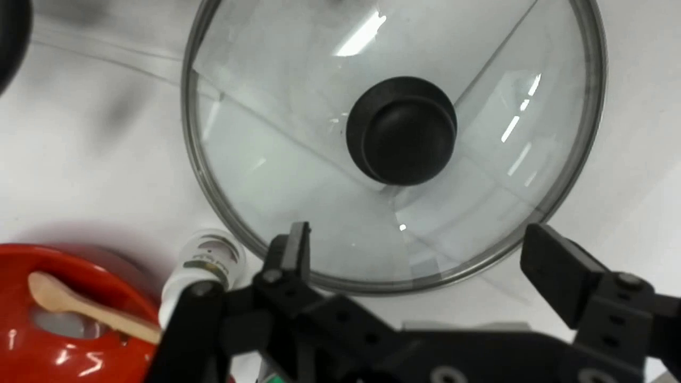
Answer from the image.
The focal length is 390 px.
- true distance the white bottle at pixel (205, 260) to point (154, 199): 6 cm
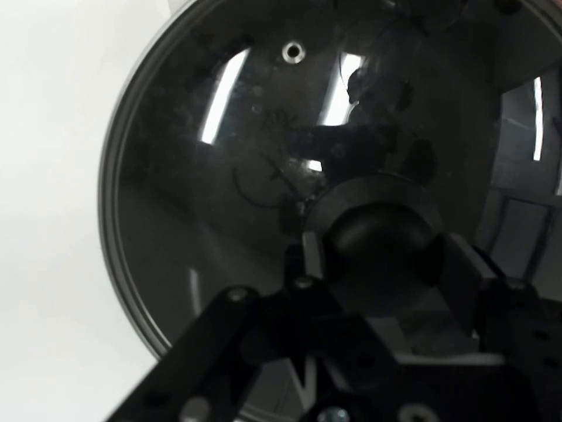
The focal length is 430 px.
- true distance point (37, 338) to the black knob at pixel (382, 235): 34 cm
